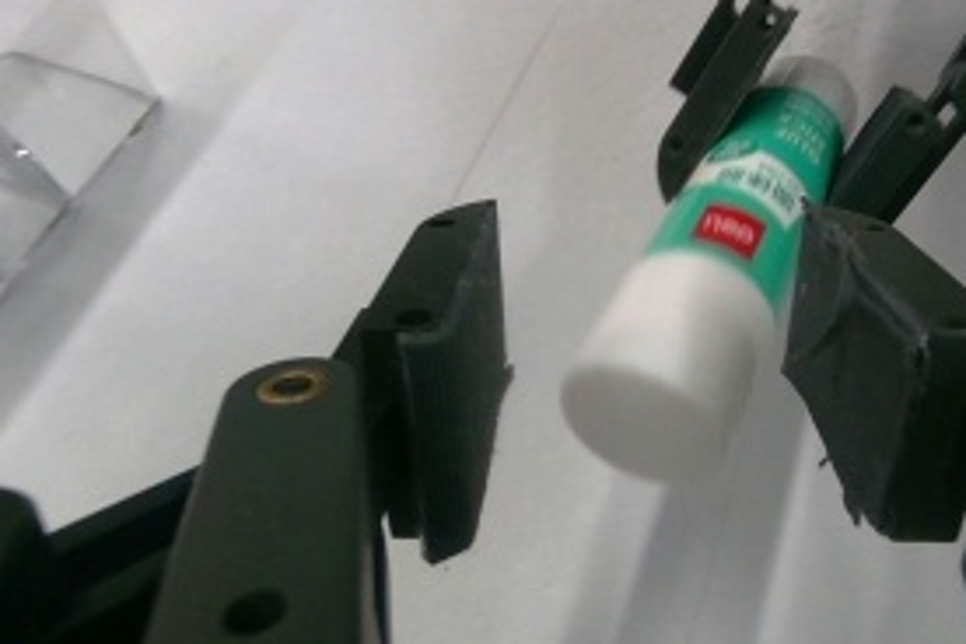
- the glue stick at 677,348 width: 2.2 centimeters
